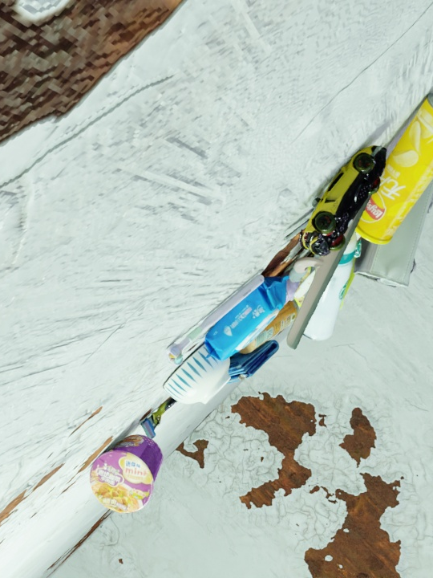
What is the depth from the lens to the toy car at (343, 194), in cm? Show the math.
Edges: (378, 146), (310, 253)
Actual size parallel to the image plane ≈ 15.4 cm
Size in the image = √((378 − 310)² + (253 − 146)²) = 127 px
Focal length ≈ 740 px
Depth = focal length × actual size / size in the image = 740 × 15.4 / 127 = 89.7 cm
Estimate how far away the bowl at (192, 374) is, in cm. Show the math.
Edges: (183, 403), (229, 358)
Actual size parallel to the image plane ≈ 10.2 cm
Size in the image = √((229 − 183)² + (403 − 358)²) = 64 px
Depth = focal length × actual size / size in the image = 740 × 10.2 / 64 = 117.9 cm
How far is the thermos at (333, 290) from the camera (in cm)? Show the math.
Edges: (360, 237), (309, 338)
Actual size parallel to the image plane ≈ 18.8 cm
Size in the image = √((360 − 309)² + (338 − 237)²) = 113 px
Depth = focal length × actual size / size in the image = 740 × 18.8 / 113 = 123.1 cm
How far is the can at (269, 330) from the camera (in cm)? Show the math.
Edges: (296, 302), (246, 354)
Actual size parallel to the image plane ≈ 12.2 cm
Size in the image = √((296 − 246)² + (354 − 302)²) = 72 px
Depth = focal length × actual size / size in the image = 740 × 12.2 / 72 = 125.4 cm
